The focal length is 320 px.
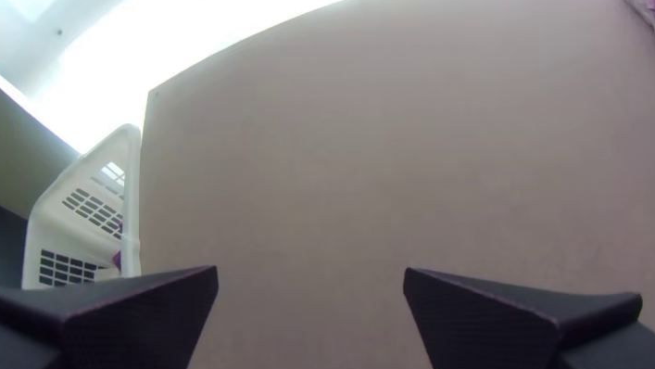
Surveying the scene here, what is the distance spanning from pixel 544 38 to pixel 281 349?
496 mm

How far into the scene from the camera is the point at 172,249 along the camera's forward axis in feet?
1.069

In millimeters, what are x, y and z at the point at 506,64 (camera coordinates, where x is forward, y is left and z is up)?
(330, -221, 148)

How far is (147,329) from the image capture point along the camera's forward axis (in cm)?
6.1

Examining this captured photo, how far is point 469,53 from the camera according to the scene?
351 mm

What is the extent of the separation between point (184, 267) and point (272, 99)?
22.9cm

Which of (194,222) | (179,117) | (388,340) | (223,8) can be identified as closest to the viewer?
(388,340)

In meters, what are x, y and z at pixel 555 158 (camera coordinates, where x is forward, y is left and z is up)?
(0.263, -0.231, 0.028)

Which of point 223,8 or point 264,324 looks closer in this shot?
point 264,324

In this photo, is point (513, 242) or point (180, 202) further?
point (180, 202)

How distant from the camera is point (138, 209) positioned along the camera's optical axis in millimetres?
369

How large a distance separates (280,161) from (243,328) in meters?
0.177

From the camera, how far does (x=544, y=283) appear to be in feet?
0.711

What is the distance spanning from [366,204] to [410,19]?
0.291 meters

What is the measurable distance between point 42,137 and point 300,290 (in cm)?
85.9

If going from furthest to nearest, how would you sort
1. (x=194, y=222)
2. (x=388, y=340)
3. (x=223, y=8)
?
1. (x=223, y=8)
2. (x=194, y=222)
3. (x=388, y=340)

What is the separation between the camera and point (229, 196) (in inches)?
13.33

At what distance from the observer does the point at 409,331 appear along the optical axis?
0.232 m

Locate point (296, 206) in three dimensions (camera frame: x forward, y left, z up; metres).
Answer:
(0.312, 0.030, -0.021)

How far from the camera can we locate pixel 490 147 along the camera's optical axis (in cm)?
28.7

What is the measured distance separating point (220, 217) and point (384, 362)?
21.9cm

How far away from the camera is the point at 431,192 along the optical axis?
283 millimetres

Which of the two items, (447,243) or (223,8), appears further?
(223,8)
